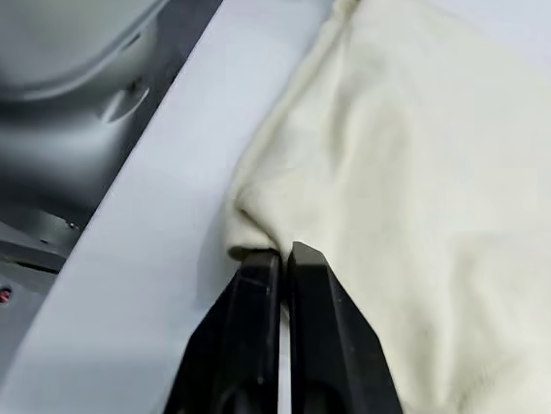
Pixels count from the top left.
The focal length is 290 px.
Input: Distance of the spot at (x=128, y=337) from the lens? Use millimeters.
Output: 98 millimeters.
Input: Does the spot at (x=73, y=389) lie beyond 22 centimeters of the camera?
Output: No.
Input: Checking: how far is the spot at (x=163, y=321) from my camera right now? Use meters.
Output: 0.102 meters.
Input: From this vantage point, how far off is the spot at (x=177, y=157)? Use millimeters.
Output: 128 millimeters.
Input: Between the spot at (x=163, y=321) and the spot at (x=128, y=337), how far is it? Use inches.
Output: 0.5 inches.
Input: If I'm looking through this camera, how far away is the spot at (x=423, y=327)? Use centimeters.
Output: 10.2 centimeters.
